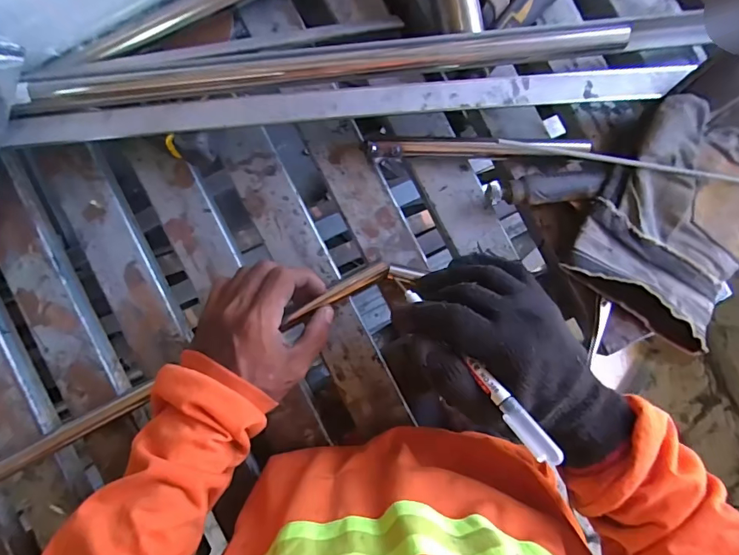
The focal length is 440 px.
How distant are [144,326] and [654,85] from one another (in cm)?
48.4

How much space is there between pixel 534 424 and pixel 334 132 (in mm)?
288

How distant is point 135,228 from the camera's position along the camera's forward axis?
404 millimetres

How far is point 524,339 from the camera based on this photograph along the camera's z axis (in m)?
0.289

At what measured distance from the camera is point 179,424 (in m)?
0.317

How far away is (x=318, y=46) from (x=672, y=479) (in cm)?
42.8

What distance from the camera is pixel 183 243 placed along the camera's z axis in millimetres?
392

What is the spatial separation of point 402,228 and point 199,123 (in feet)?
0.634

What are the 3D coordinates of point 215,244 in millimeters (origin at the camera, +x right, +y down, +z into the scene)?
(-142, -30, 393)

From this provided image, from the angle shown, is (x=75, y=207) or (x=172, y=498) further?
(x=75, y=207)

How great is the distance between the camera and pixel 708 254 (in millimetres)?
384

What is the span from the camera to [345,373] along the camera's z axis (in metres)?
0.396

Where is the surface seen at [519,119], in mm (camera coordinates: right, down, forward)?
(134, -142, 401)

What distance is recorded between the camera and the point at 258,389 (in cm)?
33.2

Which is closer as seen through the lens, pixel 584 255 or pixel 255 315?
pixel 255 315

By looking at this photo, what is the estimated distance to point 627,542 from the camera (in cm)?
29.3

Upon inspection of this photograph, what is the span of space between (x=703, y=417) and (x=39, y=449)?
5.170 ft

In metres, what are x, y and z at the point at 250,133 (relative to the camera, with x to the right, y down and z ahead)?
(-0.110, -0.131, 0.394)

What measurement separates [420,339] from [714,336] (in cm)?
130.8

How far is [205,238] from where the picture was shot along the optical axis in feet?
1.287

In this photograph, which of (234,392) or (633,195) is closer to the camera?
(234,392)
